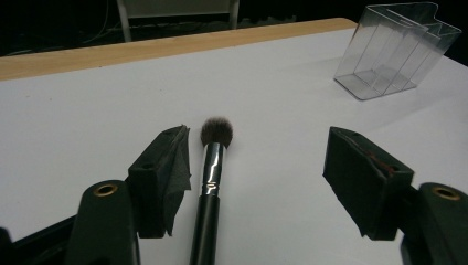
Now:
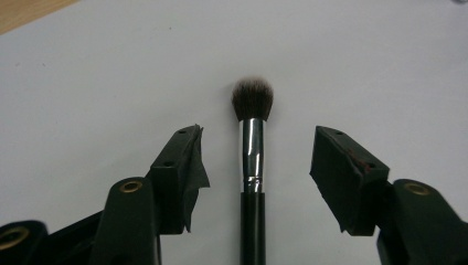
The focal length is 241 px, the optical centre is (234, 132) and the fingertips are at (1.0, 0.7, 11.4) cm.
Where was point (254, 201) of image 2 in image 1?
[210, 203]
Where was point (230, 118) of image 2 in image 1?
[197, 149]
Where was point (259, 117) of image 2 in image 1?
[221, 143]
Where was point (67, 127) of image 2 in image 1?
[52, 141]
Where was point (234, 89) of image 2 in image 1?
[203, 124]
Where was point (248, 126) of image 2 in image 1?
[212, 147]
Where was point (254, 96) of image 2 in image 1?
[217, 127]
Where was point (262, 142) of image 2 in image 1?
[221, 162]
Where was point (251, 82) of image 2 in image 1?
[216, 118]
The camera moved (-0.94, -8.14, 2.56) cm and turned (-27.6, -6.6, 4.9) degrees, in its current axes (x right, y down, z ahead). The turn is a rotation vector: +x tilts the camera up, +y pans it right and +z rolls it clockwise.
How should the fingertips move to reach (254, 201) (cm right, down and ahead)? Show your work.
Match in image 1: (210, 203)
Lens distortion: small
With the camera's turn undone = (210, 203) rotated by (27.6, 6.6, -4.9) degrees = (240, 85)
Shift in y = 85 - 201 = -116 px
Pixels from centre = 85 - 132 = -47 px
Depth = (focal length * move down - pixels from centre * move ahead) / shift = (241 * (-8.14) - (-47) * 2.56) / (-116) = (-1961.74 - (-120.32)) / (-116) = -1841.42 / (-116) = 15.9 cm
Right of the camera = (x - centre x) * depth / focal length = (254 - 234) * 15.9 / 241 = 1.3 cm
Down from the camera = (y - centre y) * depth / focal length = (201 - 132) * 15.9 / 241 = 4.6 cm
Offset = (right, down, depth) - fingertips = (1.3, 4.6, 15.9) - (1.0, 0.7, 11.4) = (0.3, 3.9, 4.5) cm
Between the fingers? no
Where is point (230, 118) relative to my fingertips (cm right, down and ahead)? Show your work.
Match in image 1: (197, 149)
Lens distortion: small
With the camera's turn undone = (197, 149) rotated by (27.6, 6.6, -4.9) degrees = (220, 30)
Shift in y = 30 - 118 = -88 px
Pixels from centre = 30 - 132 = -102 px
Depth = (focal length * move down - pixels from centre * move ahead) / shift = (241 * (-8.14) - (-102) * 2.56) / (-88) = (-1961.74 - (-261.12)) / (-88) = -1700.62 / (-88) = 19.3 cm
Right of the camera = (x - centre x) * depth / focal length = (230 - 234) * 19.3 / 241 = -0.3 cm
Down from the camera = (y - centre y) * depth / focal length = (118 - 132) * 19.3 / 241 = -1.1 cm
Offset = (right, down, depth) - fingertips = (-0.3, -1.1, 19.3) - (1.0, 0.7, 11.4) = (-1.3, -1.8, 7.9) cm
Between the fingers? no
